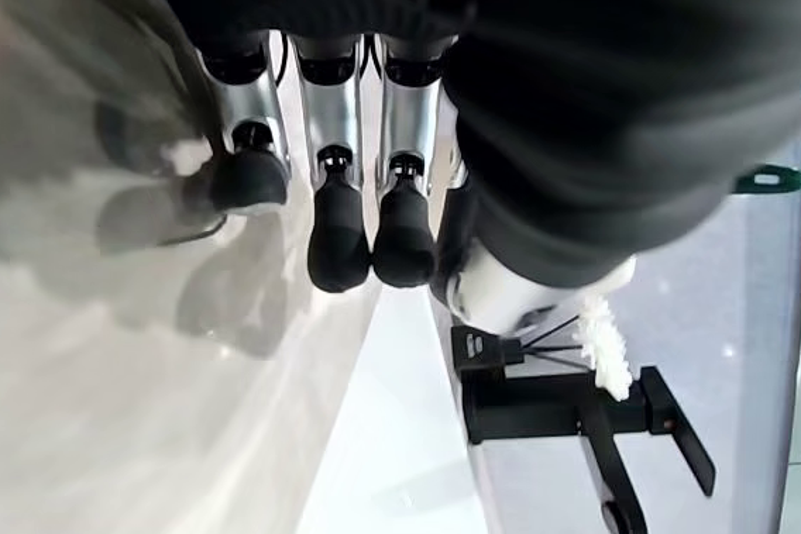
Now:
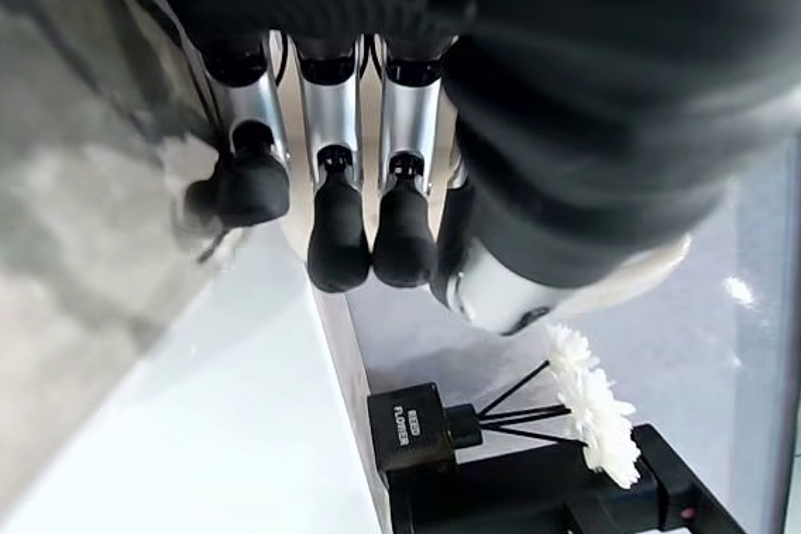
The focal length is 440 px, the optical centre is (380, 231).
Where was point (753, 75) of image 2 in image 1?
on the gripper
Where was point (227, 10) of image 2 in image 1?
on the gripper
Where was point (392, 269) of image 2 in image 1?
on the gripper
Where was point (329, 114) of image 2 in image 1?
moved
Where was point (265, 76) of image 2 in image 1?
on the gripper
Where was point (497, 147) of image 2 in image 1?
on the gripper
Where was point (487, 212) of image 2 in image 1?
on the gripper
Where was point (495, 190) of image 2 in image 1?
on the gripper
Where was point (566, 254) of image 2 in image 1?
on the gripper
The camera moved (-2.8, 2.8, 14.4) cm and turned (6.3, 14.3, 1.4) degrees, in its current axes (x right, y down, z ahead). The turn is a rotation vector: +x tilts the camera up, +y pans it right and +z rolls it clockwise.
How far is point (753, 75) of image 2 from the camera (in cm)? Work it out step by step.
Same point in image 1: it moves with the camera, so can't triangulate
Estimated depth ≈ 4.8 cm
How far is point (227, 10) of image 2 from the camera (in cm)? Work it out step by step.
Same point in image 1: it moves with the camera, so can't triangulate
Estimated depth ≈ 7.5 cm
